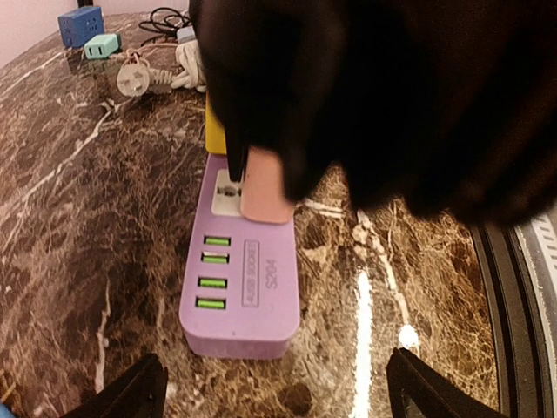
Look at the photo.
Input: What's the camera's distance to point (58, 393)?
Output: Approximately 10.7cm
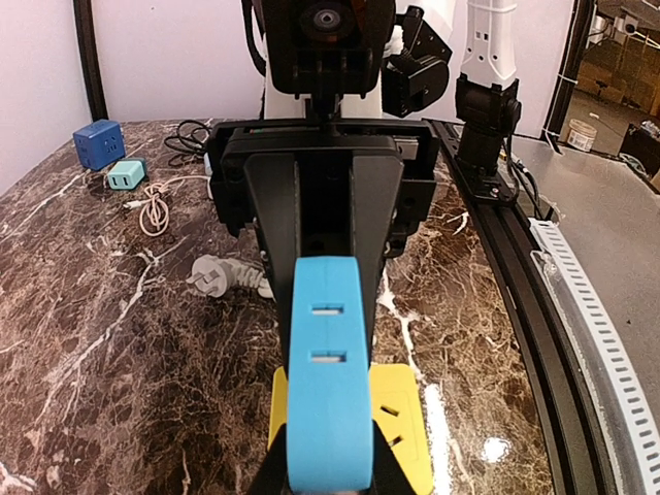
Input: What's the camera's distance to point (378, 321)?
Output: Approximately 27.6cm
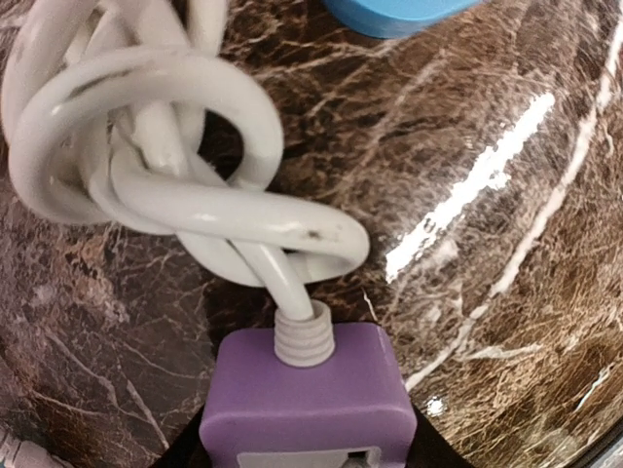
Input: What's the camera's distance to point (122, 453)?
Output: Approximately 11.0cm
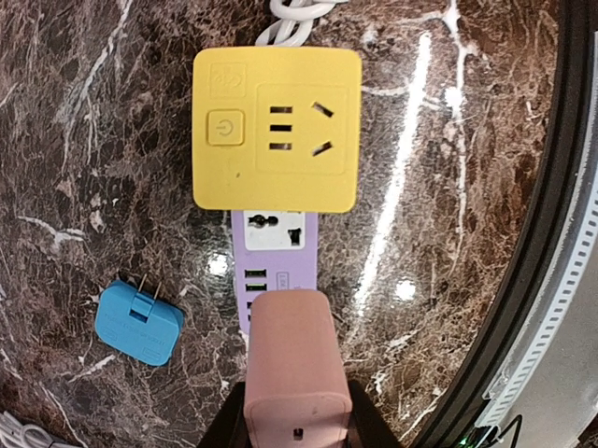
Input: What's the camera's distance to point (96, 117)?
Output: Approximately 18.2cm
